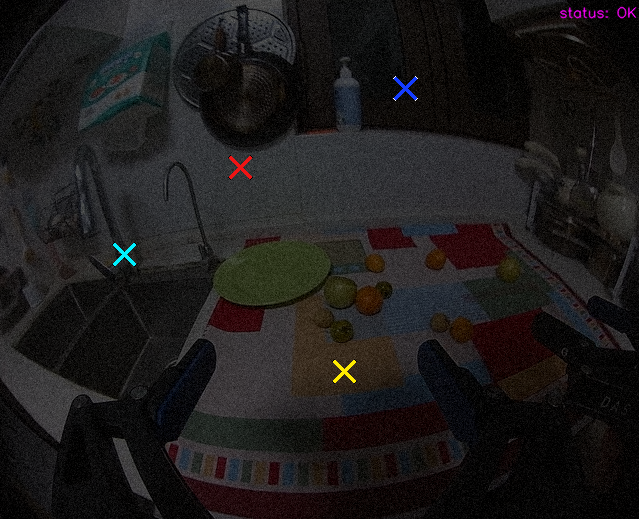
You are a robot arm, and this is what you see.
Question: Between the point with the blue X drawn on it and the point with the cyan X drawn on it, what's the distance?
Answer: 861 millimeters

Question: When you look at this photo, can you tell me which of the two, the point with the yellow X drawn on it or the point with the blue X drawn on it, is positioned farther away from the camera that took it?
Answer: the point with the blue X drawn on it

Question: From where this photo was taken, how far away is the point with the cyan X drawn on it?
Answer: 508 millimeters

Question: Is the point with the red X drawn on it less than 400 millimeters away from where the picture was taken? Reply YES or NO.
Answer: NO

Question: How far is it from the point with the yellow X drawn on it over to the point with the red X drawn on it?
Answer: 482 millimeters

